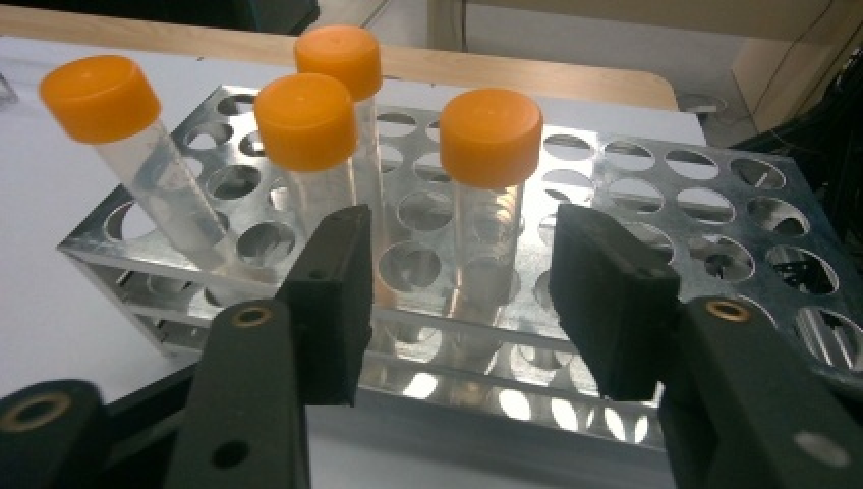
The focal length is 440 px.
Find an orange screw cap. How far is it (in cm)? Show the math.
Location: (304, 106)
Opposite edges: (295, 77), (318, 170)
Apparent size = sqrt((318 - 295)^2 + (170 - 77)^2) = 96 px
Physical size: about 2.1 cm
Distance = focal length * physical size / apparent size = 440 * 2.1 / 96 = 9.6 cm
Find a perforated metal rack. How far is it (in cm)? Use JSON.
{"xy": [717, 206], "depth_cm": 15.4}
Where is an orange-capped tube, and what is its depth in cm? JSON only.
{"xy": [489, 117], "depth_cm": 8.7}
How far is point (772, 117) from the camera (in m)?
1.394
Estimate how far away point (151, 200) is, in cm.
11.9
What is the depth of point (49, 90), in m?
0.095
